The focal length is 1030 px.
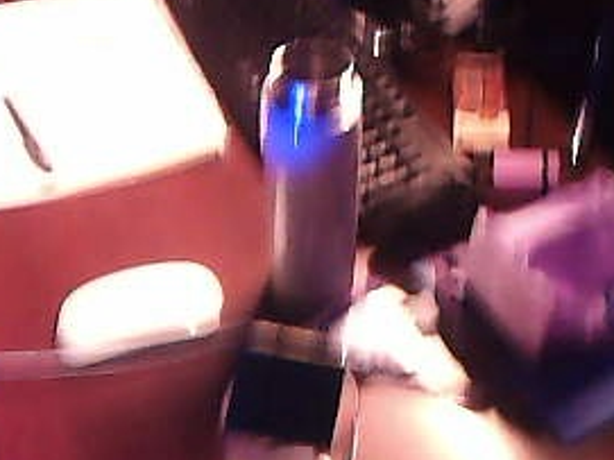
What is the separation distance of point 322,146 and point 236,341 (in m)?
0.170

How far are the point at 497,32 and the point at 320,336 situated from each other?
1.437 feet

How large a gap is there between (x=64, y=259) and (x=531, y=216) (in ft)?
1.196

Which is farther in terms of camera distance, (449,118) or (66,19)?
(66,19)

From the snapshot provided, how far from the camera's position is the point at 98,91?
3.254 feet

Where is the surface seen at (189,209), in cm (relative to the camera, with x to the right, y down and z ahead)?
(-9.7, -1.7, 87.3)

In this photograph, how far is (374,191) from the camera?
2.755 feet

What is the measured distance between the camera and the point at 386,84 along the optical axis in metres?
0.943

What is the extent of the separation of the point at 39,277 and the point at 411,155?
0.310m

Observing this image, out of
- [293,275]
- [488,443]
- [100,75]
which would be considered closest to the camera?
[488,443]

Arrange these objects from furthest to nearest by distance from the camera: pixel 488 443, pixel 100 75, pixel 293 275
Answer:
1. pixel 100 75
2. pixel 293 275
3. pixel 488 443

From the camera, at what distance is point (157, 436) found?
0.699 m

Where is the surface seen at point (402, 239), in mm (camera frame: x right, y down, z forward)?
(75, 7, 808)

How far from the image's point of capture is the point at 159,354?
2.469ft

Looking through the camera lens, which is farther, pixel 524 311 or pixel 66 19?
pixel 66 19

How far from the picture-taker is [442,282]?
78.6 cm

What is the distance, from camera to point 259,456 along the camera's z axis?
57.8 cm

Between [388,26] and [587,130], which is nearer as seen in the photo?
[587,130]

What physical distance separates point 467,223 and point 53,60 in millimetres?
458

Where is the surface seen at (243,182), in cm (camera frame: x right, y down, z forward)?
(-5.5, -4.1, 90.2)

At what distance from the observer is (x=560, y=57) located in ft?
3.359

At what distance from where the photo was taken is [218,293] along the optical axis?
31.22 inches

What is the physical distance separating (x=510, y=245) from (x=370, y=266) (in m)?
0.145
